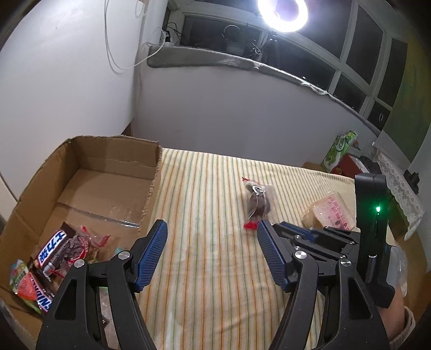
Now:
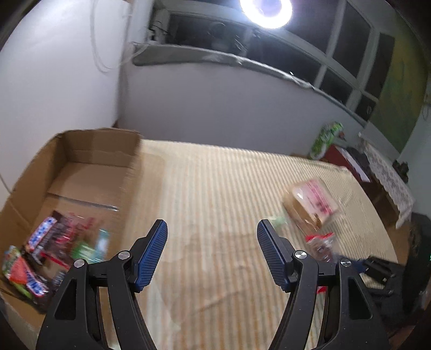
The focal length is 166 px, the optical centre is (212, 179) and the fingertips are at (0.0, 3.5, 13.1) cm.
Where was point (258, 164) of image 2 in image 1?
[279, 178]
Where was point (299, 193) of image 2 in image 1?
[319, 211]
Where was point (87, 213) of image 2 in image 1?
[101, 229]
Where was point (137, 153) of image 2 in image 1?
[155, 163]
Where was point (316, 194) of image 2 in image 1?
[335, 212]
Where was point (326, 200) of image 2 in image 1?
[344, 218]
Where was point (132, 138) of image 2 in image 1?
[149, 148]
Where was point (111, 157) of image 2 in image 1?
[126, 166]
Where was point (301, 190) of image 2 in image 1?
[321, 207]
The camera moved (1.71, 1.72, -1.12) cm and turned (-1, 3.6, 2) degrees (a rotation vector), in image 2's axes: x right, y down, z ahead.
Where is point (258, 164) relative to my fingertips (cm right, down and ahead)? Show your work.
Match in image 1: (279, 178)
Lens distortion: small
With the camera's turn undone = (279, 178) rotated by (1, -3.6, -2) degrees = (267, 173)
Parallax in x = 267 - 258 = 9 px, too small to triangulate
Estimated depth ≈ 31.5 cm
Right of the camera ≈ 9.0 cm
Down from the camera ≈ -2.8 cm
Offset = (right, down, depth) - fingertips = (9.0, -2.8, 31.5) - (0.0, 3.5, 13.1) = (9.0, -6.3, 18.4) cm
Between the fingers? no
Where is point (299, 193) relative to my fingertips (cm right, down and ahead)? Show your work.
Match in image 1: (319, 211)
Lens distortion: too large to triangulate
Estimated depth ≈ 22.7 cm
Right of the camera ≈ 13.3 cm
Down from the camera ≈ 2.2 cm
Offset = (right, down, depth) - fingertips = (13.3, 2.2, 22.7) - (0.0, 3.5, 13.1) = (13.3, -1.3, 9.6) cm
Between the fingers? no
